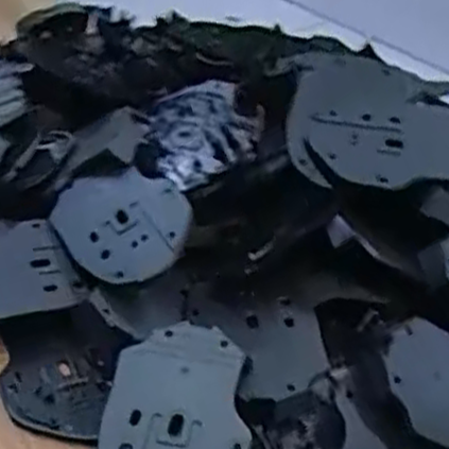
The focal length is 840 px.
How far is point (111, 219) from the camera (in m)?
0.51
